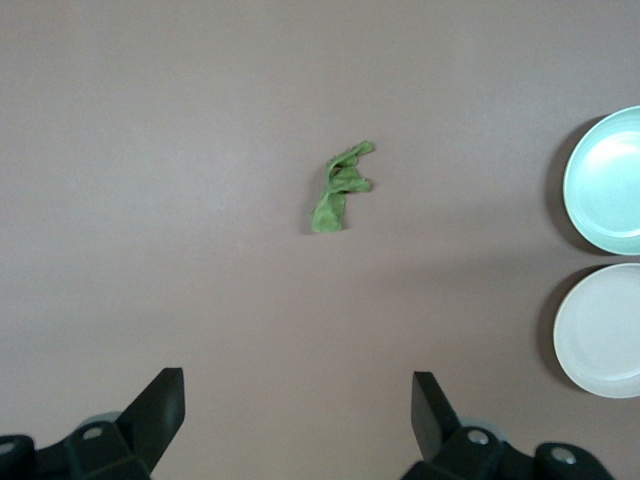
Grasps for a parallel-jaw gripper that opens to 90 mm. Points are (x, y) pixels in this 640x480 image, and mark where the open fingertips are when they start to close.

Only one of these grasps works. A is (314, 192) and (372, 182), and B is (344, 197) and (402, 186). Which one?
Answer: A

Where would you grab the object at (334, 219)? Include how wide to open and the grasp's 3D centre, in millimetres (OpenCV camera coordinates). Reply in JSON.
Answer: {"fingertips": [[318, 179], [373, 194]], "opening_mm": 79, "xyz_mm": [32, -79, 539]}

